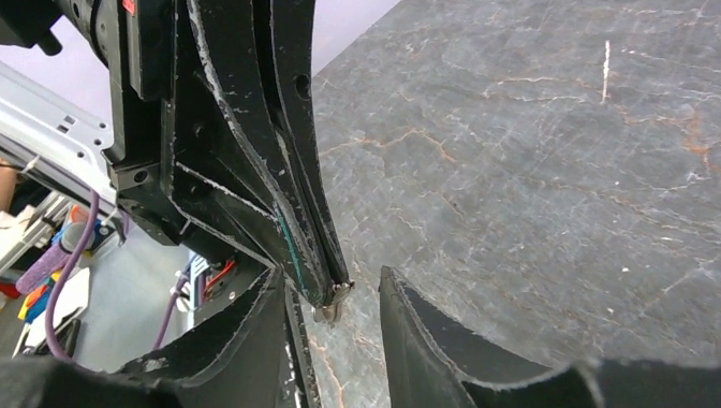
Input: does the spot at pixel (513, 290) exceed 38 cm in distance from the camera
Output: No.
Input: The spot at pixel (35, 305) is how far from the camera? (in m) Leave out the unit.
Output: 0.781
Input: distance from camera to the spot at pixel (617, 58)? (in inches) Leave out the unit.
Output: 14.4
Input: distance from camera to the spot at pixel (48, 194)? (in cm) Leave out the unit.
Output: 127.4
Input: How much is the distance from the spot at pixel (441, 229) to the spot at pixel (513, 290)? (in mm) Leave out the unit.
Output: 83
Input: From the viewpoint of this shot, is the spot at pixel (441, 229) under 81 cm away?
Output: Yes.
